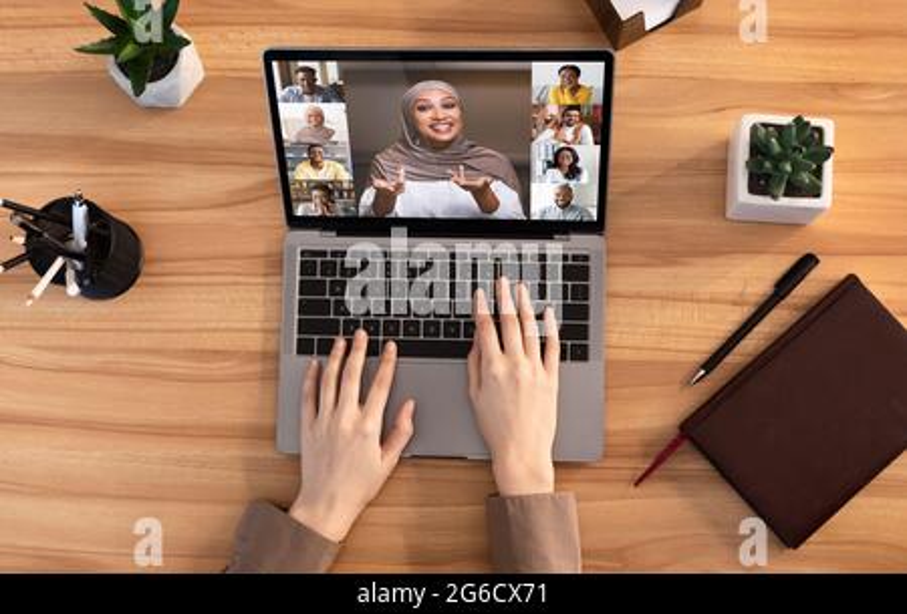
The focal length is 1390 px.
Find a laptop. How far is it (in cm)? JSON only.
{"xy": [442, 222], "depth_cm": 124.5}
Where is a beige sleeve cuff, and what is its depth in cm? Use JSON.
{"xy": [279, 544], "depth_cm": 123.1}
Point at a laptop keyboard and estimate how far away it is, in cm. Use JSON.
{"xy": [434, 321], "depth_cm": 125.4}
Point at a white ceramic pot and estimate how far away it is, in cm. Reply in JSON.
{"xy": [764, 202], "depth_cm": 122.7}
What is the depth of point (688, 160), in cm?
128.2
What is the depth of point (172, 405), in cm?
126.8
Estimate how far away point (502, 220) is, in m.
1.25
